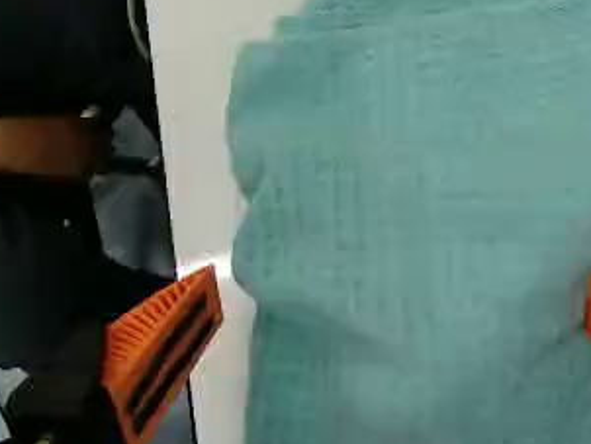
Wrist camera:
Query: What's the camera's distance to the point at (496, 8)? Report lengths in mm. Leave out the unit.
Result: 172
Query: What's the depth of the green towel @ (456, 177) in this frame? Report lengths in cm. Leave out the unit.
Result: 16.5
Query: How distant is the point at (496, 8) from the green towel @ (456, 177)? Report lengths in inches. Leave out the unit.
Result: 2.9
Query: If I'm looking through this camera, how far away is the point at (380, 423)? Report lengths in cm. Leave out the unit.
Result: 16.7
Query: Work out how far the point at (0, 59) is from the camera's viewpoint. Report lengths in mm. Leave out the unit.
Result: 546
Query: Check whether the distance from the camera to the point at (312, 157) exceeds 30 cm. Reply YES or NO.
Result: NO
